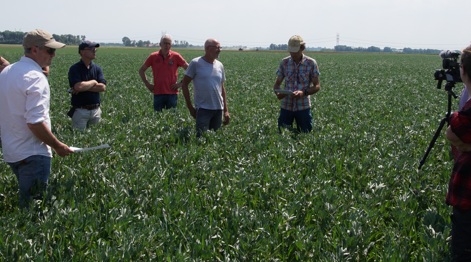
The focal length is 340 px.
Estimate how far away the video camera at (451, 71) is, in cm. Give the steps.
Edge pixels: (440, 52), (440, 88)
Actual size: about 34.0 cm
Size in pixels = 88 - 52 = 36 px
Distance = focal length * actual size / size in pixels = 340 * 34.0 / 36 = 321.1 cm
